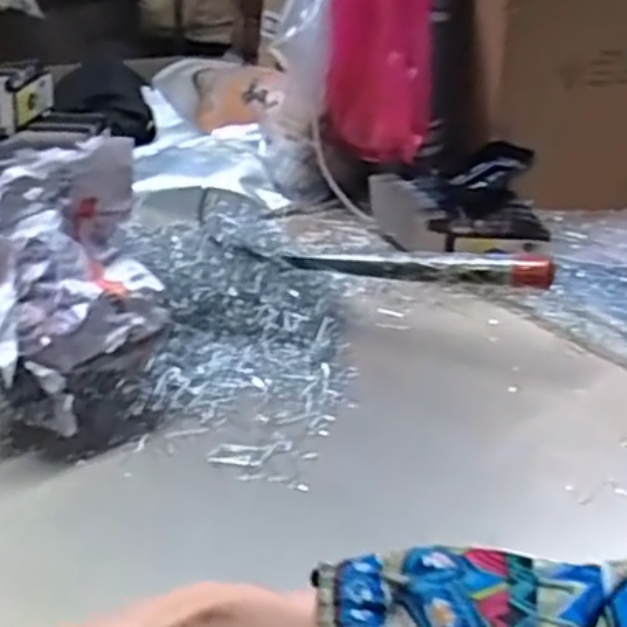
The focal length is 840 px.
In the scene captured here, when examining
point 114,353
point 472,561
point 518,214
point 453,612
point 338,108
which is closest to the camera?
point 453,612

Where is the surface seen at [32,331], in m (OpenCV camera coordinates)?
(-0.191, 0.013, 0.564)

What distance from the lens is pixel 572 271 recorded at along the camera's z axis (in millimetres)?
833

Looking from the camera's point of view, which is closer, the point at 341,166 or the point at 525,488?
the point at 525,488

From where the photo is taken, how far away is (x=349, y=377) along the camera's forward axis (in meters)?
0.681

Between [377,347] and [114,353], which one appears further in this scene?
[377,347]

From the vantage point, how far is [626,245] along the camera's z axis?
89.8 centimetres

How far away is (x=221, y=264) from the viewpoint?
0.719m

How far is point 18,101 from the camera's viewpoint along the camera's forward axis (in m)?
0.983

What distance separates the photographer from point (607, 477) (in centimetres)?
59.9

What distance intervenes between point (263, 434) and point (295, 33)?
0.423 m

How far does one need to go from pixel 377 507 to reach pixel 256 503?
80 millimetres

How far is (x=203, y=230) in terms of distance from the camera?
72.0cm

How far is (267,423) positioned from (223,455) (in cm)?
4.8

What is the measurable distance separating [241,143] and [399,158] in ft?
0.705

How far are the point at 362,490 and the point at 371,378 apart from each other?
0.123 m

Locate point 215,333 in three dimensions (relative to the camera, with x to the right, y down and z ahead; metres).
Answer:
(-0.083, 0.017, 0.712)

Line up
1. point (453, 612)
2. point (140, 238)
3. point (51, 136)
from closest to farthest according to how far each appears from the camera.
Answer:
1. point (453, 612)
2. point (140, 238)
3. point (51, 136)

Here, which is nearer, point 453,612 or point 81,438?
point 453,612

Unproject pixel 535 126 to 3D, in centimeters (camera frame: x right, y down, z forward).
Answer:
(25.9, -21.8, 98.2)

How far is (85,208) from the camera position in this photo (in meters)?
0.615

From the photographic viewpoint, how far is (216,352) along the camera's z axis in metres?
0.696

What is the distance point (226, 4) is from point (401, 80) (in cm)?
207.0
